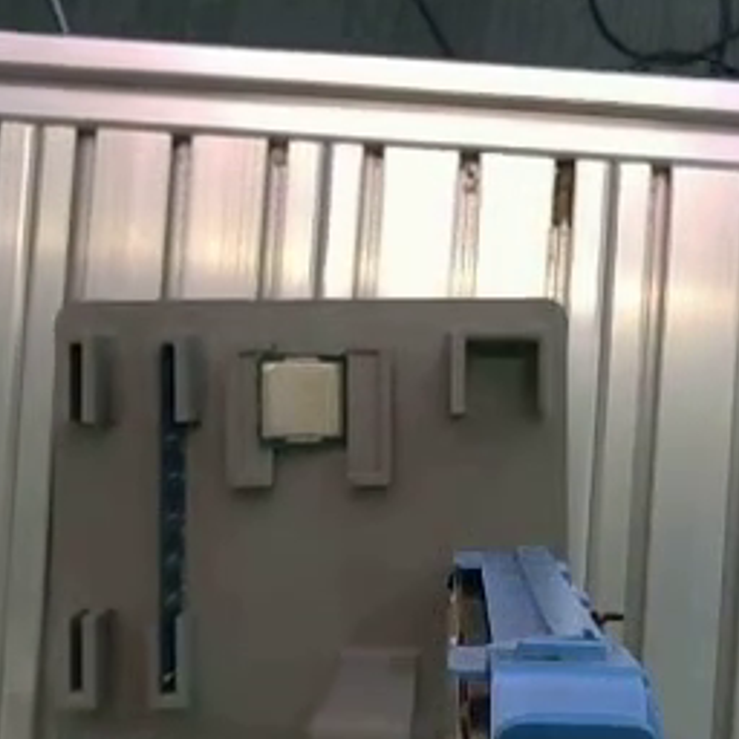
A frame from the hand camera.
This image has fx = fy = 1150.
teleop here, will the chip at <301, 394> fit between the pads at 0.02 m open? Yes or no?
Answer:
no
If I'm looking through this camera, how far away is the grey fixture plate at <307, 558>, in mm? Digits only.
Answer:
463
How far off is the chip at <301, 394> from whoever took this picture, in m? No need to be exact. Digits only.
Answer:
0.46
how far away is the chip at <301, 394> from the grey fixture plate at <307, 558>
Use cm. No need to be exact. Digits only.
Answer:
7
